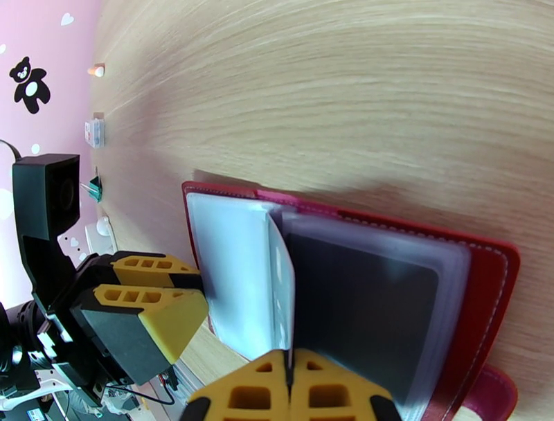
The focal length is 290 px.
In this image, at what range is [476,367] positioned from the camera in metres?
0.064

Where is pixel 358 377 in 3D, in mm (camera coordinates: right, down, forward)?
(20, 44, 69)

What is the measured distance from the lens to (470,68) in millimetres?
54

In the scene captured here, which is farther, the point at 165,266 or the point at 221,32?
the point at 165,266

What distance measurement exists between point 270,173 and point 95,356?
0.468 feet

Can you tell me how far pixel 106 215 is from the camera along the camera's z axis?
40.9cm

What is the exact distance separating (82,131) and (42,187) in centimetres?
56.4

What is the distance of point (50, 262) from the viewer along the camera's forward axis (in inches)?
5.30

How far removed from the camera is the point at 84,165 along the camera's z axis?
53.7 centimetres

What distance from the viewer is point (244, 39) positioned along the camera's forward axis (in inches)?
4.24

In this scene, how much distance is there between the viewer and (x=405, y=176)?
76 millimetres

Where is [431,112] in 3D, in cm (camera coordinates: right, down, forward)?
(3.8, -2.8, 6.6)

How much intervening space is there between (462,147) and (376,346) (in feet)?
0.219

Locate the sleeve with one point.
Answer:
[360, 305]

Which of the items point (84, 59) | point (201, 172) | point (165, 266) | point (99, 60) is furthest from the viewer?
point (84, 59)

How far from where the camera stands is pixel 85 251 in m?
0.575

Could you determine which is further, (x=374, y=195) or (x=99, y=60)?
(x=99, y=60)

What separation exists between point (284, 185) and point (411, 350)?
0.074 m
